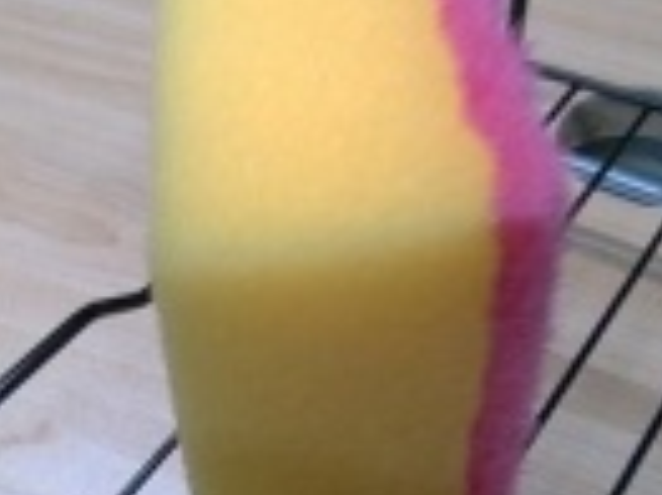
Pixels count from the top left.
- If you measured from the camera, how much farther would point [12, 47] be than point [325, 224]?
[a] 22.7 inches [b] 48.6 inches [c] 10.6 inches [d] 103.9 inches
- c
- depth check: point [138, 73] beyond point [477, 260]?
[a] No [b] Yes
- b
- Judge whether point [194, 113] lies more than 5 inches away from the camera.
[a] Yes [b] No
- b
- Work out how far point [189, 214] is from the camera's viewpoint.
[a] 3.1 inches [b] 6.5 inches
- a
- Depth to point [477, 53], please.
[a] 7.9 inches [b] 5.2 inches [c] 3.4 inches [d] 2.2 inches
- c
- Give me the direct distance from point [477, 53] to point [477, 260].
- 0.7 inches
